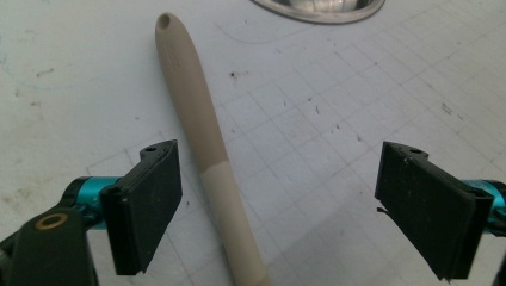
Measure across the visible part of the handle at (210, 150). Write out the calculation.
Real size ≈ 1.7 cm
Opposite edges: (193, 157), (225, 146)
Size in the image = √((225 - 193)² + (157 - 146)²) = 34 px
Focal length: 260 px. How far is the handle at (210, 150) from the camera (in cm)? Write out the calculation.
Depth = focal length · real size / size in the image = 260 · 1.7 / 34 = 13.0 cm
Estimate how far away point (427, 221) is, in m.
0.071
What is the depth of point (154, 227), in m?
0.074
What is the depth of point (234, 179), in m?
0.132
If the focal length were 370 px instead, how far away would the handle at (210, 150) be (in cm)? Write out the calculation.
Depth = focal length · real size / size in the image = 370 · 1.7 / 34 = 18.5 cm
